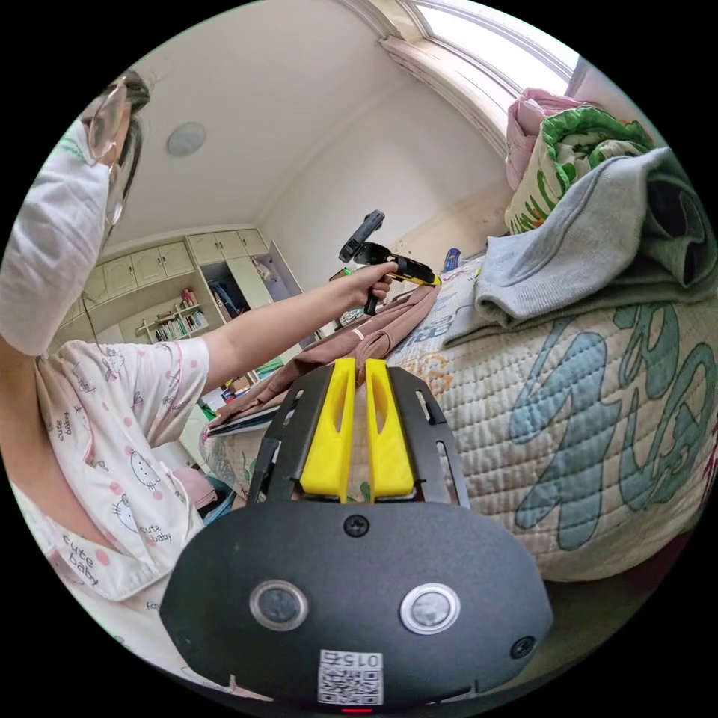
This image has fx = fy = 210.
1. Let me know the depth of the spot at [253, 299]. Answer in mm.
I'd say 3206mm.
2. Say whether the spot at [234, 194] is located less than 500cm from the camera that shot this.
yes
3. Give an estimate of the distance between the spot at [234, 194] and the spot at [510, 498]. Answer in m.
Straight line: 4.442m.
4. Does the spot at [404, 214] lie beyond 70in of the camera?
yes
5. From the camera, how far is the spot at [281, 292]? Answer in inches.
Depth: 152.7in.
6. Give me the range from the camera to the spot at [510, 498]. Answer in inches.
Around 3.7in.
